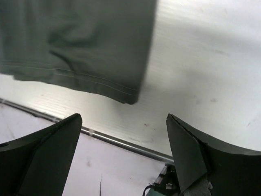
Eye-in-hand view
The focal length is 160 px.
fingertips to the metal rail at 122,141 under 8 centimetres?
=> No.
